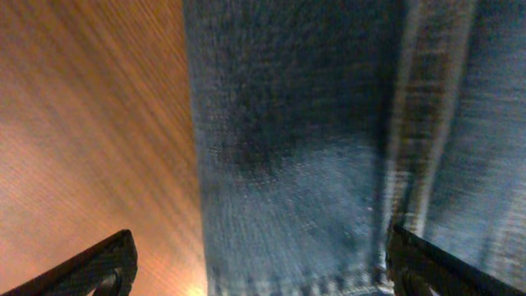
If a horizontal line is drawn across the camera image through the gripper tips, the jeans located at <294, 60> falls above it.
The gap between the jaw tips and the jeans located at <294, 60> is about 7.3 centimeters.
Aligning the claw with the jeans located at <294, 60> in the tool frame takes 1.4 centimeters right and 5.6 centimeters up.
